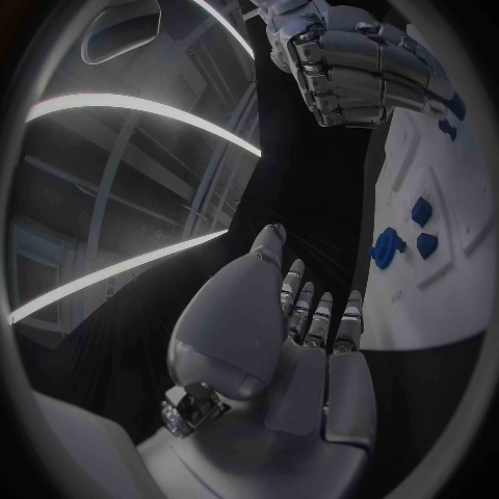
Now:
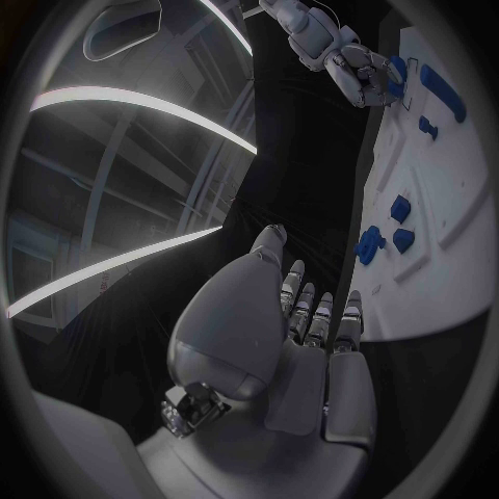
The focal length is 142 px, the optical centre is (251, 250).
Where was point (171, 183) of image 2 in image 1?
[175, 188]
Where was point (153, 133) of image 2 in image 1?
[157, 139]
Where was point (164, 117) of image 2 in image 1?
[168, 123]
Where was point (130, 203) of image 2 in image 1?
[135, 208]
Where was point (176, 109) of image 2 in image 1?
[179, 114]
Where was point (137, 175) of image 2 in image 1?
[142, 180]
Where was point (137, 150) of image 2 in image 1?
[141, 155]
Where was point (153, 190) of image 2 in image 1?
[158, 195]
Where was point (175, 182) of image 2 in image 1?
[179, 187]
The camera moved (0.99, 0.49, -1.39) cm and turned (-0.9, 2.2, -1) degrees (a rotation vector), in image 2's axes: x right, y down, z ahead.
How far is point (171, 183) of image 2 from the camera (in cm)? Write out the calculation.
Same point in image 1: (175, 188)
Lens distortion: too large to triangulate
Estimated depth ≈ 215.0 cm
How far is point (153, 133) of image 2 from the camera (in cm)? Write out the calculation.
Same point in image 1: (157, 139)
Lens distortion: too large to triangulate
Estimated depth ≈ 163.8 cm
